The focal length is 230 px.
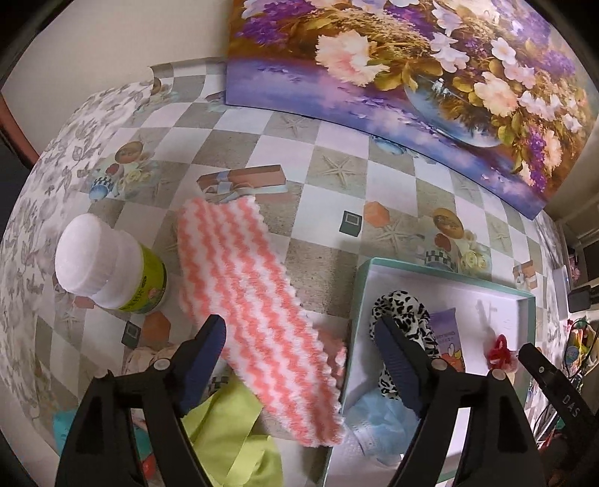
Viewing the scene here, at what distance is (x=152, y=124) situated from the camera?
0.812 feet

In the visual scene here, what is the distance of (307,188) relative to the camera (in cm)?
23.1

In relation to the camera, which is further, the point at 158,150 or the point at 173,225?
the point at 158,150

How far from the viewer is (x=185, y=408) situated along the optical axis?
0.059 m

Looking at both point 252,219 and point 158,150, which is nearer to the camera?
point 252,219

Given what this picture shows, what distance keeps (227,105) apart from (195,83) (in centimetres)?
9.2

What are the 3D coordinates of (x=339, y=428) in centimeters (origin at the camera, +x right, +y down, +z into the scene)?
(2.9, 12.3, 13.0)

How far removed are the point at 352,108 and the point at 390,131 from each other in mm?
61

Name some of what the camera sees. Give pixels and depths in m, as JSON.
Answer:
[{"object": "lime-green cloth", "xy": [232, 431], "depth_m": 0.136}, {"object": "teal box", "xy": [359, 285], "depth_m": 0.185}, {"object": "pink-and-white zigzag cloth", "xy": [247, 285], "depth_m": 0.186}, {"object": "flower painting", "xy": [412, 75], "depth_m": 0.185}, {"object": "green label", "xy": [150, 283], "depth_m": 0.146}]

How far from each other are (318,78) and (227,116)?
131 millimetres

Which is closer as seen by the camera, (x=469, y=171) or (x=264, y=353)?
(x=264, y=353)

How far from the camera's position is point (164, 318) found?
0.178m

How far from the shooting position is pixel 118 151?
228 millimetres

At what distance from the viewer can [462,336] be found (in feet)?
0.642

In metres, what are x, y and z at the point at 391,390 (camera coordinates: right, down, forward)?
(0.073, 0.105, 0.148)

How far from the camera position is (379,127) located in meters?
0.256

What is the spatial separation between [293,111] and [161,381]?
1.030 feet

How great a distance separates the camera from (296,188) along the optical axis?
23.0cm
